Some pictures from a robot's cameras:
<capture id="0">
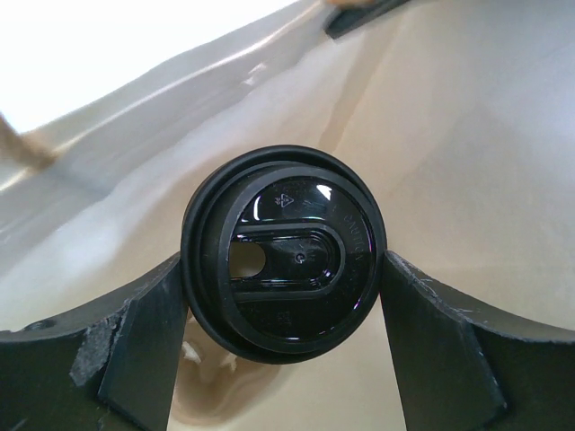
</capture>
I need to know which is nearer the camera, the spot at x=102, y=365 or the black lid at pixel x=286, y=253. the spot at x=102, y=365
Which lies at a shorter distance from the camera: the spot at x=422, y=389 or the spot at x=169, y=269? the spot at x=422, y=389
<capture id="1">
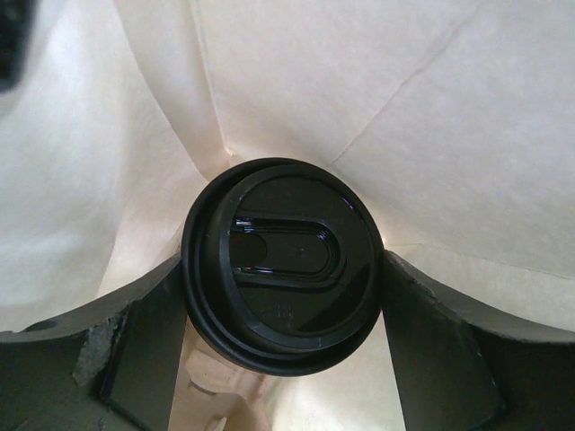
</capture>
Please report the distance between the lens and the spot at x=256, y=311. 11.6 cm
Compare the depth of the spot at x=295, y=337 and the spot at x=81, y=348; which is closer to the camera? the spot at x=81, y=348
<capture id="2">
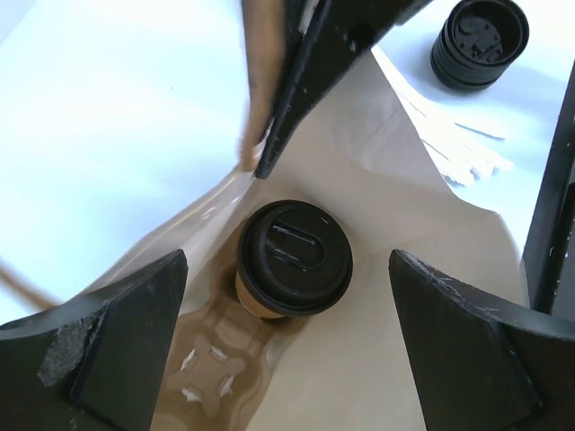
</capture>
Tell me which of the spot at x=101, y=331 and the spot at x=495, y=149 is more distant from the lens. the spot at x=495, y=149
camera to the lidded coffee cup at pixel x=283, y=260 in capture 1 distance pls 12.5 cm
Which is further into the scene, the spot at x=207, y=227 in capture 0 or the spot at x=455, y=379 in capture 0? the spot at x=207, y=227 in capture 0
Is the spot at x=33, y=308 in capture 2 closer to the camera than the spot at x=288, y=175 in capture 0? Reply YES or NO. NO
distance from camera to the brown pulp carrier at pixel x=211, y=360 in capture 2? 33.8 cm
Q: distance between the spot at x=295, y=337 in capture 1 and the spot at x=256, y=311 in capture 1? 1.6 cm
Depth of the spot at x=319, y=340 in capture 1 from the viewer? 11.7 cm
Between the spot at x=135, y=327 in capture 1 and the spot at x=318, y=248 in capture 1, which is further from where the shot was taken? the spot at x=318, y=248 in capture 1
